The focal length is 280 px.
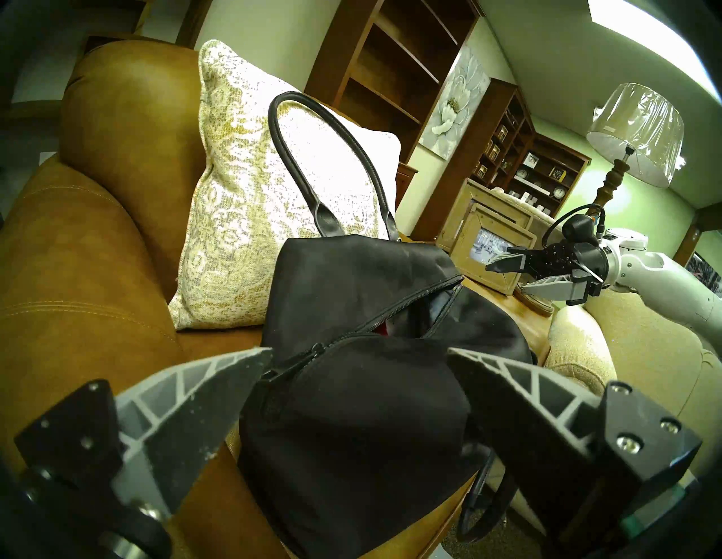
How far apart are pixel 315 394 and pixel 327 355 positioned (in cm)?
2.4

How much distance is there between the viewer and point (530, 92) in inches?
125.83

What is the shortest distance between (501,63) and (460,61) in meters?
0.97

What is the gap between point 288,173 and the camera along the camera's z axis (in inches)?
14.68

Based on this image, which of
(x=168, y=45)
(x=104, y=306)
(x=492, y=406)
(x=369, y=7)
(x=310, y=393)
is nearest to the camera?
(x=492, y=406)

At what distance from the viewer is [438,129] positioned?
8.917 ft

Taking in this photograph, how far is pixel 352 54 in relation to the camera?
132.6cm

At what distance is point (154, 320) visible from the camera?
278mm

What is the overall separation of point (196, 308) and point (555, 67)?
3.75 metres

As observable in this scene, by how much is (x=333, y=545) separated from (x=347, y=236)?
290mm

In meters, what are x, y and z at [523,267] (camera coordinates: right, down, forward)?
(0.264, -0.017, 0.424)

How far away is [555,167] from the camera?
374.3 cm

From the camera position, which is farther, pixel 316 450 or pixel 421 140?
pixel 421 140

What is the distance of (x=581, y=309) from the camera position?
124.0 centimetres

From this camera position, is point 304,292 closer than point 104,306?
Yes

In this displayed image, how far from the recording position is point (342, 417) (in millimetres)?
163

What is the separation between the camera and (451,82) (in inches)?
93.56

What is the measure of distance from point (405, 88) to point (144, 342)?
7.978 ft

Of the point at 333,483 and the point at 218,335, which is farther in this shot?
the point at 218,335

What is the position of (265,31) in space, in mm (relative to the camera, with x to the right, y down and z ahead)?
(-483, -1279, 1203)

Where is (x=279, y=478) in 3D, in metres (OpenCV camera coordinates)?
(-0.063, 0.160, 0.199)

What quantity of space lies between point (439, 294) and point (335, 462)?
1.002 feet

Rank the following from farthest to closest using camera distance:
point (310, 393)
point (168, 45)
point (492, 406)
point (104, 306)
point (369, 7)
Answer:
point (369, 7), point (168, 45), point (104, 306), point (310, 393), point (492, 406)
